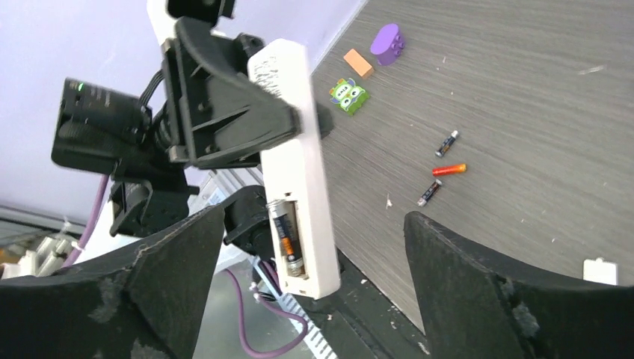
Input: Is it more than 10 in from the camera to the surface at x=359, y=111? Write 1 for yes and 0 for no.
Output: 1
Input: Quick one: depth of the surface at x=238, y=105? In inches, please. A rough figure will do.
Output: 8 in.
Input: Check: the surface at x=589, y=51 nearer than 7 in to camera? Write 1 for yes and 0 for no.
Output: 0
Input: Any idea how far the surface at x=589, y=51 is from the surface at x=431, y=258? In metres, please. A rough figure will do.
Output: 0.45 m.
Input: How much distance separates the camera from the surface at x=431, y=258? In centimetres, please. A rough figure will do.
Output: 12 cm.
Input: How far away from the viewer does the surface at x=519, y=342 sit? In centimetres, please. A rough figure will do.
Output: 7 cm.
